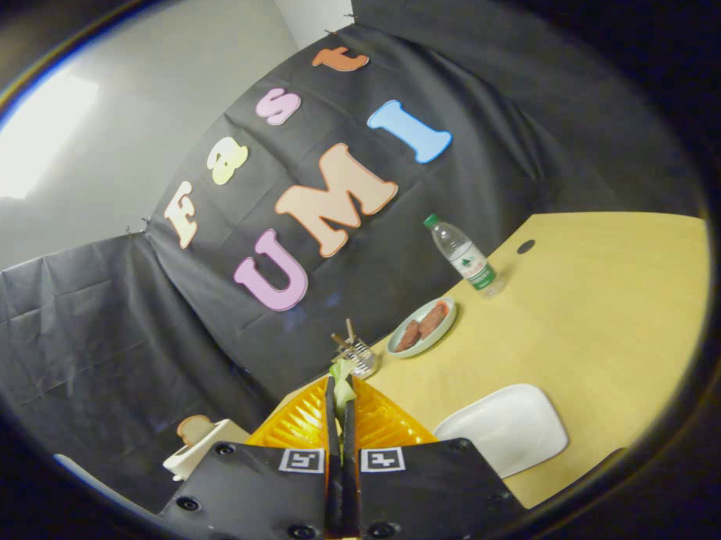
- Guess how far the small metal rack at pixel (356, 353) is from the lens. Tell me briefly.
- Its depth is about 0.627 m.
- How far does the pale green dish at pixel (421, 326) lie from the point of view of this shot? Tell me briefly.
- Maybe 0.611 m.
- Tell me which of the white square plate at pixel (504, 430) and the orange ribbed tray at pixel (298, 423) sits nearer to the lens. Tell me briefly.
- Should be the orange ribbed tray.
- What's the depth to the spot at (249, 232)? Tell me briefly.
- Roughly 1.017 m.
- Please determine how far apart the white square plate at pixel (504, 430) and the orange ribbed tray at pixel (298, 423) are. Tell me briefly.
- Around 0.242 m.
